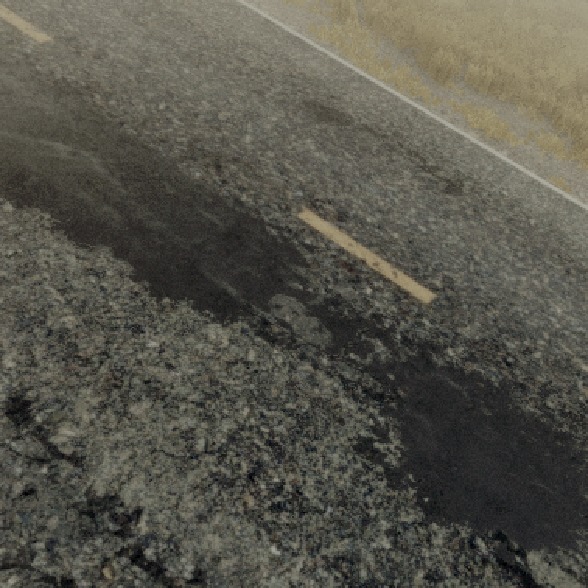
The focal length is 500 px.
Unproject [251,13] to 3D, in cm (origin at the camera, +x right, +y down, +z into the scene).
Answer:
(-59, -423, 825)

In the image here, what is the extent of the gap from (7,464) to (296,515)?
1670 millimetres

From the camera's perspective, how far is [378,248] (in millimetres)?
4798

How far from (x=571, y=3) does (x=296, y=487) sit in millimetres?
17067

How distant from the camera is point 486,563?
2889 millimetres

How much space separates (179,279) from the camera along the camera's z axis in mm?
4039

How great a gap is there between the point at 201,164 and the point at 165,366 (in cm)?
237

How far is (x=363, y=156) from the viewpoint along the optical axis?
19.5ft

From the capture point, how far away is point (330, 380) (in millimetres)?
3635

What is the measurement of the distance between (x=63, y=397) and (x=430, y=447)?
8.04 feet

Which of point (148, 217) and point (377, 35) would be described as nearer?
point (148, 217)

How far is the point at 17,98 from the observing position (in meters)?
5.19

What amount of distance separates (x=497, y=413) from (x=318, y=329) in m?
1.57

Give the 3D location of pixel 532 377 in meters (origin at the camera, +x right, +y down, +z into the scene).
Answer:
(2.06, 0.72, 4.03)

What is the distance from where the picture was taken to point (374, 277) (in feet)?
14.7

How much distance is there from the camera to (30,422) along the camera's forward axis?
122 inches

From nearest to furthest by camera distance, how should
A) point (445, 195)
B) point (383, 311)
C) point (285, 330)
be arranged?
point (285, 330) → point (383, 311) → point (445, 195)

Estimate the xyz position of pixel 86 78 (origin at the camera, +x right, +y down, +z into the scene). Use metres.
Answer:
(-2.10, -2.17, 5.68)

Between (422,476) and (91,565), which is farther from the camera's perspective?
(422,476)

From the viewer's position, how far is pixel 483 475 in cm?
331

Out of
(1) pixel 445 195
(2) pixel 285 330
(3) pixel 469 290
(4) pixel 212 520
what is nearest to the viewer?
(4) pixel 212 520

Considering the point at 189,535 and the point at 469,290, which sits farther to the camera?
the point at 469,290

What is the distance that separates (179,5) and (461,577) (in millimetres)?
7913
